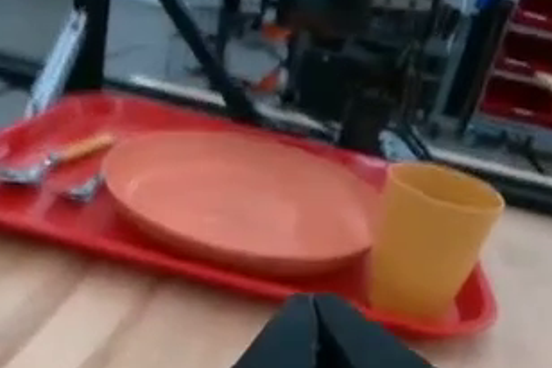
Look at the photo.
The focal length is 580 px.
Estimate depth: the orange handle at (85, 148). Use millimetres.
approx. 568 mm
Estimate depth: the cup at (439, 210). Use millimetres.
approx. 357 mm
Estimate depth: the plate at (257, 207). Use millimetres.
approx. 518 mm
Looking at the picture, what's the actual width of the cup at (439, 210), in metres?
approx. 0.065 m
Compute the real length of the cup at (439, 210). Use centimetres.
approx. 10.6 cm
